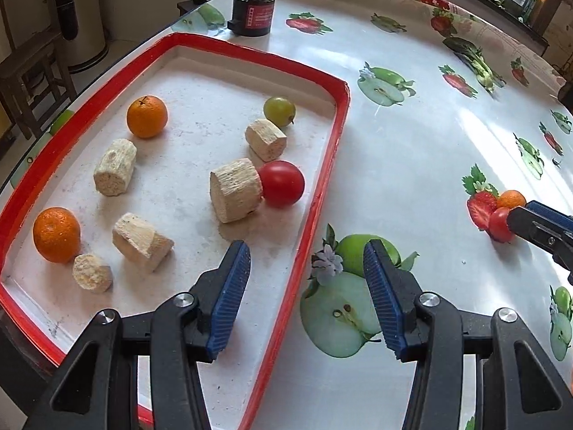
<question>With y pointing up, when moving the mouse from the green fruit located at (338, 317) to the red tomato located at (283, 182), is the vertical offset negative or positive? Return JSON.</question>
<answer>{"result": "positive"}</answer>
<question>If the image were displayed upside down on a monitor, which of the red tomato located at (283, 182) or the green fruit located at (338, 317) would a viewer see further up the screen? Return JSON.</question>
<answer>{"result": "the green fruit"}</answer>
